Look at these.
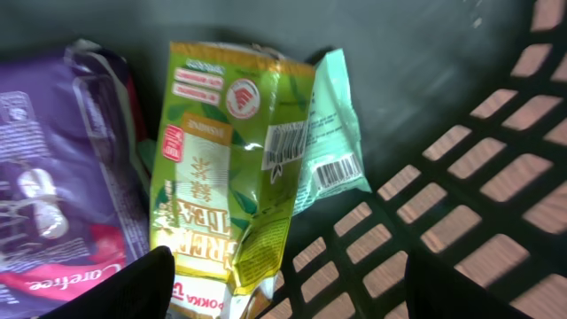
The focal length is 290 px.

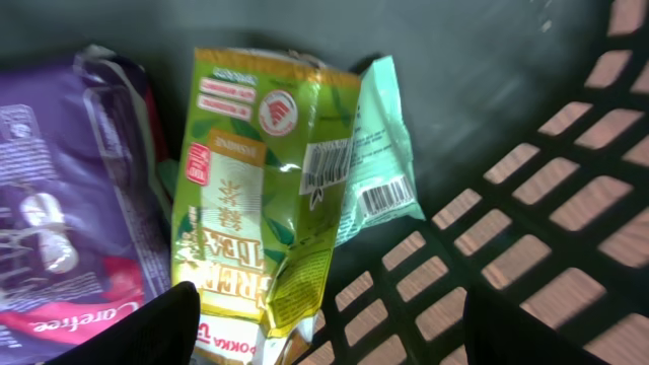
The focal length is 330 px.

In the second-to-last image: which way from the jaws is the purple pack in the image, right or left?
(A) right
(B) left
(B)
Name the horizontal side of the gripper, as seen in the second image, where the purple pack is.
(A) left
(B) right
(A)
